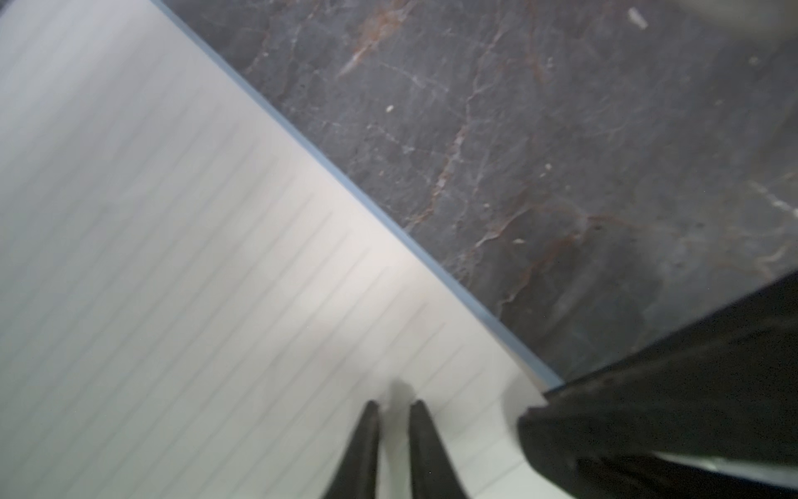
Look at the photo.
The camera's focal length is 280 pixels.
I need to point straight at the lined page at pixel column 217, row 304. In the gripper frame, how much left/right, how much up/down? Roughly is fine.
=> left by 6 centimeters / up by 3 centimeters
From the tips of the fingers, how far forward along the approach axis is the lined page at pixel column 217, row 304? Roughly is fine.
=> approximately 2 centimeters
